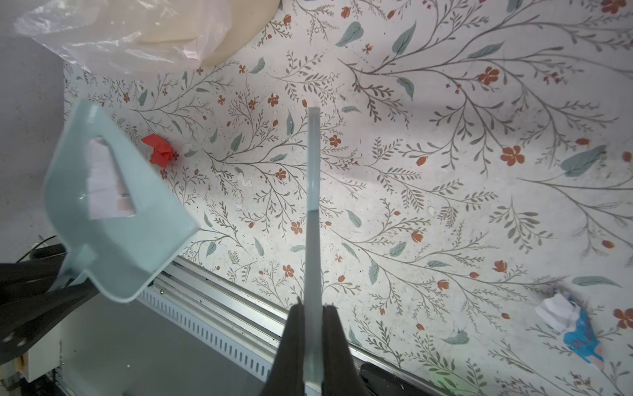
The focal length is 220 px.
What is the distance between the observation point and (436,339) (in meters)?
0.26

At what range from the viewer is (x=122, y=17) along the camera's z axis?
6.19 inches

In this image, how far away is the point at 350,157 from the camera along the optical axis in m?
0.27

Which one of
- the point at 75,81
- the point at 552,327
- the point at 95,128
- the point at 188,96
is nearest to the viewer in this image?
the point at 95,128

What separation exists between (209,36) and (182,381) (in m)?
0.57

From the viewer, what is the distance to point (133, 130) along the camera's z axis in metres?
0.43

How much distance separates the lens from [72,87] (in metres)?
0.49

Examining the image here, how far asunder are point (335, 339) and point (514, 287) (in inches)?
9.87

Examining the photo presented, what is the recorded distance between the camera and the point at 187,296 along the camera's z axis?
411 mm

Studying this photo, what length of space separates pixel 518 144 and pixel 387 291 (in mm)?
199

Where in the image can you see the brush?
(314, 192)

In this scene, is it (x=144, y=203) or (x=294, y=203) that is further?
(x=294, y=203)

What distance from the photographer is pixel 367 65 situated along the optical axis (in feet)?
0.84

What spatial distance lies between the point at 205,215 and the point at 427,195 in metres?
0.34

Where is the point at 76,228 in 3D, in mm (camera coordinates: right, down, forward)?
(-215, 30, 200)

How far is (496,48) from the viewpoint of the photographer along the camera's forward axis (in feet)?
0.69

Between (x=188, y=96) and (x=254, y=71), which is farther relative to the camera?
(x=188, y=96)

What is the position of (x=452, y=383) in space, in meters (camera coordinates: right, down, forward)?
(0.159, 0.204, 0.253)
